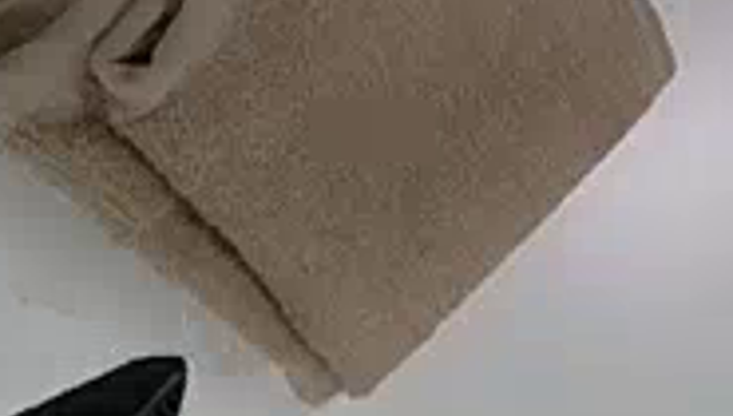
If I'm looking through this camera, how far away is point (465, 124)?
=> 295 mm
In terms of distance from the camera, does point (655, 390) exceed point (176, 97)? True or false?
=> True
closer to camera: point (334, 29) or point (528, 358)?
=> Point (334, 29)
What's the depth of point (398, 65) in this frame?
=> 282 mm
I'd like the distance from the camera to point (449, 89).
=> 290 mm
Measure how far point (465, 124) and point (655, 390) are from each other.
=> 209 mm
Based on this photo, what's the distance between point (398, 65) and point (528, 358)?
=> 169 mm
